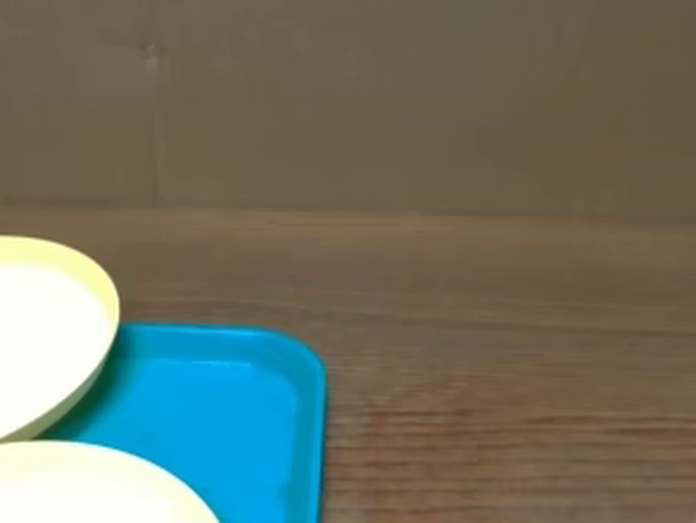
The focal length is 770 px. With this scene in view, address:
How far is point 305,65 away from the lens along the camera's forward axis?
576 millimetres

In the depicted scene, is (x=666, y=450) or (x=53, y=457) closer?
(x=53, y=457)

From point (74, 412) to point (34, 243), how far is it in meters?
0.127

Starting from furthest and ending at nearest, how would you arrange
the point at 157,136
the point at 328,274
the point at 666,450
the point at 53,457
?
the point at 157,136 > the point at 328,274 > the point at 666,450 > the point at 53,457

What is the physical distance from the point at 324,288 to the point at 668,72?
0.295m

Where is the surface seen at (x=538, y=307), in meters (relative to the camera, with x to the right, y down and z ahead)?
(0.121, 0.029, 0.498)

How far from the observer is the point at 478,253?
0.565 m

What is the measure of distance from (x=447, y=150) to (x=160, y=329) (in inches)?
10.78

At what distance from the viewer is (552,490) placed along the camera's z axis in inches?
14.01

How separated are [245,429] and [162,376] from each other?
66mm

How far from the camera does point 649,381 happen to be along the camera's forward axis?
43.1 cm

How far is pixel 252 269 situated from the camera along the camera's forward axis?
53.8cm

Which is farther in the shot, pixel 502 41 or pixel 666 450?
pixel 502 41

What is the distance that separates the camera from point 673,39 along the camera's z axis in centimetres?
55.0

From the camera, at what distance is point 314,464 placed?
0.349m

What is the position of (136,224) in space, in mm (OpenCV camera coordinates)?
(-167, -29, 600)

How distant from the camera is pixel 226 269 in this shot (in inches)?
21.17

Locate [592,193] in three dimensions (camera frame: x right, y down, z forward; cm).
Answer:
(19.0, -5.3, 60.8)

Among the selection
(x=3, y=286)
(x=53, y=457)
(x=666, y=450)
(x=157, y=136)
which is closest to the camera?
(x=53, y=457)

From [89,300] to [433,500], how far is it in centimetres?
22.5

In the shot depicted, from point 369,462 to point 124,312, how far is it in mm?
200

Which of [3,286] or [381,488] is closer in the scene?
[381,488]

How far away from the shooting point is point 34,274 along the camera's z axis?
461mm
